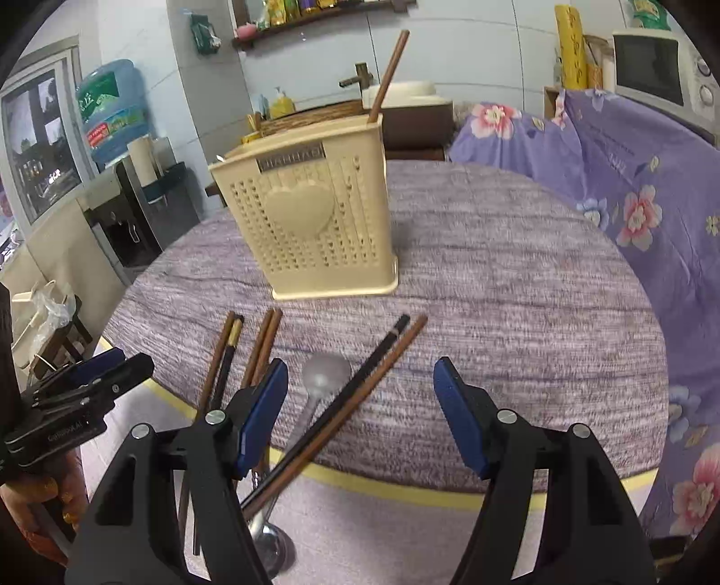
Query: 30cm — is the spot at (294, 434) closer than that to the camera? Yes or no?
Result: Yes
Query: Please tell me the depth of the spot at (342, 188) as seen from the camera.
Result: 19.5cm
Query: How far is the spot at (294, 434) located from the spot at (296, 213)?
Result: 16.9cm
